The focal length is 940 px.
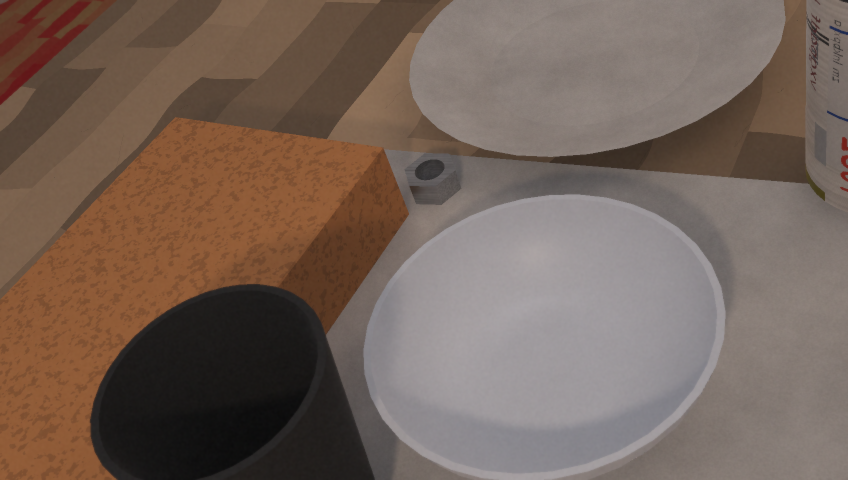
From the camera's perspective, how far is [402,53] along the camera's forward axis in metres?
0.61

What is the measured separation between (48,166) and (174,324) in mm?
350

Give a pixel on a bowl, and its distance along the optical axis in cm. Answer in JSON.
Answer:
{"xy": [545, 339], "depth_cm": 41.2}

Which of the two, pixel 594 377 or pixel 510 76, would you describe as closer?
pixel 594 377

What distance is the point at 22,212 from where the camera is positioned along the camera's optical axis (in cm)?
60.5

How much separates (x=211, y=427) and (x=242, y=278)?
0.09 m

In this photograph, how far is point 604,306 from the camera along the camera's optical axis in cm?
41.3

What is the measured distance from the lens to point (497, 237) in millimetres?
428

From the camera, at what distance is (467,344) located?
0.42m

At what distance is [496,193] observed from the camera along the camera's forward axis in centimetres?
49.3

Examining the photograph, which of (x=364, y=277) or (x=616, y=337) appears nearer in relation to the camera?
(x=616, y=337)

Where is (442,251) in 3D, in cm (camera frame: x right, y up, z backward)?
(0.8, -0.5, -42.2)

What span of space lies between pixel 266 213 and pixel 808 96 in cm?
25.0

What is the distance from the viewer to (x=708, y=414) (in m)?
0.37

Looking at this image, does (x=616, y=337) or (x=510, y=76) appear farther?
(x=510, y=76)

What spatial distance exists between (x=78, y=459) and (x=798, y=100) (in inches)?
14.99

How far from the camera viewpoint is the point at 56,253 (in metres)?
0.48

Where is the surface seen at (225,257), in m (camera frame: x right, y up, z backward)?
(-0.093, -0.008, -0.440)
